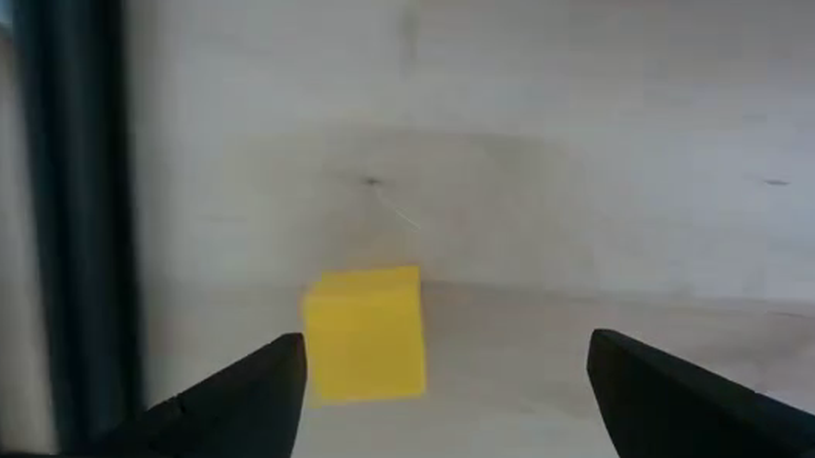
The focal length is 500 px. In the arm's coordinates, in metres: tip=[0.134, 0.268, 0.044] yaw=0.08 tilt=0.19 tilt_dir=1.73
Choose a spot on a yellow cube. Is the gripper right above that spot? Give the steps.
Yellow cube: pixel (367, 350)
Where the gripper would land: (434, 299)
Error right in the picture: about -0.020 m
Error up in the picture: about -0.007 m
Picture right, in the arm's axes = (cos(yaw), sin(yaw)) = (cos(0.08), sin(0.08)) = (0.997, 0.080)
Picture up, in the arm's axes = (-sin(yaw), cos(yaw)) = (-0.080, 0.997)
Move = error right * picture right + error up * picture up = -0.020 * (0.997, 0.080) + (-0.007) * (-0.080, 0.997) = (-0.019, -0.009) m
Goal = tip + move = (0.134, 0.268) + (-0.019, -0.009) = (0.115, 0.259) m
Distance to move = sqrt((-0.019)^2 + (-0.009)^2) = 0.021 m
Lined up (within 0.02 m)? 0.021 >= 0.02, so no
